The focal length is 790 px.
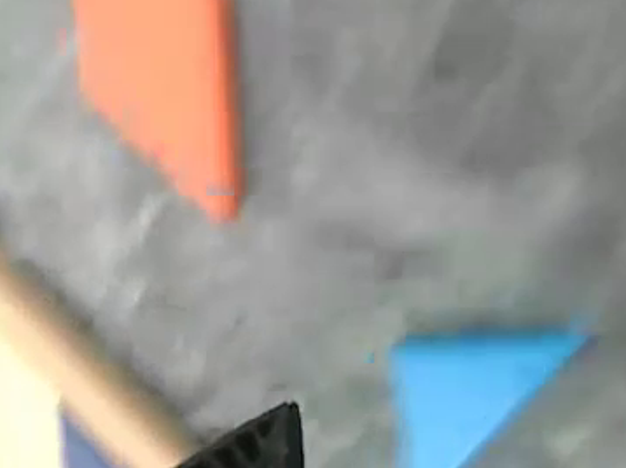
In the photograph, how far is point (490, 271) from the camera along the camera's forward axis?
5.63 inches

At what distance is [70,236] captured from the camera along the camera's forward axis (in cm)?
16.6

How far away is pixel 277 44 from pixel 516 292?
6.4cm

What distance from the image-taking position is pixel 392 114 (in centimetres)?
14.5

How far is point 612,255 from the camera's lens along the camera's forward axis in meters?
0.136

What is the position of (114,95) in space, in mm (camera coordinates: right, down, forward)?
(-36, -25, 150)

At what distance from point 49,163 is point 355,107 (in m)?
0.064

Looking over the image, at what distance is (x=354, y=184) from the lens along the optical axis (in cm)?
14.9

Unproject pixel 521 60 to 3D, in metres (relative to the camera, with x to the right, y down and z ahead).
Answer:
(0.036, -0.030, 0.138)

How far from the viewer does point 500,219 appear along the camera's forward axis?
5.57 inches

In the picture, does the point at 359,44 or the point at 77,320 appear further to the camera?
the point at 77,320

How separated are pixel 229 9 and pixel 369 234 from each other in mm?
49

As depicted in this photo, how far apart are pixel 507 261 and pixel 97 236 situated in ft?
0.270

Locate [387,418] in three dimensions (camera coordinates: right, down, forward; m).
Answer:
(0.014, 0.036, 0.151)

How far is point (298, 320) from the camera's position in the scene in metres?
0.155

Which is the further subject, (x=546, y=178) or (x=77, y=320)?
(x=77, y=320)

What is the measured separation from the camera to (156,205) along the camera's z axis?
0.524 ft

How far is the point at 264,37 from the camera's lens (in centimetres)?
15.1

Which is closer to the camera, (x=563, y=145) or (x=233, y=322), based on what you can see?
(x=563, y=145)

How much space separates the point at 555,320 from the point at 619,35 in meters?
0.050
